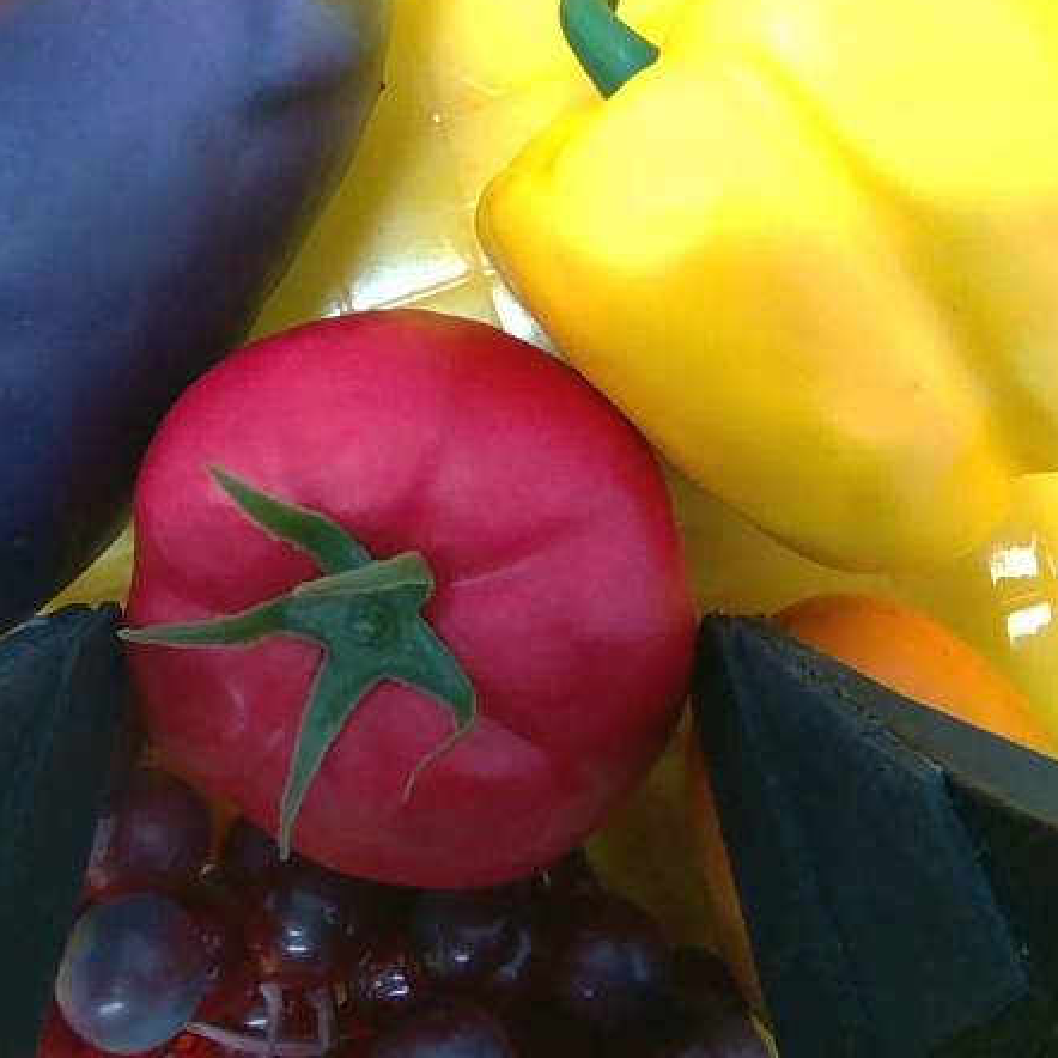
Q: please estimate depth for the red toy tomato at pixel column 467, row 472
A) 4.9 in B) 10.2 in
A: A
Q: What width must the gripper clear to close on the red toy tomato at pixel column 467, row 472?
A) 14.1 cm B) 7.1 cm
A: B
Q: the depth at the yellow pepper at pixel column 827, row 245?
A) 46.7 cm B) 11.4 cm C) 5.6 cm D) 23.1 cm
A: B
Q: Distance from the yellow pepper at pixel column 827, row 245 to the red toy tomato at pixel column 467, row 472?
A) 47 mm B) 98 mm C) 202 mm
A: A
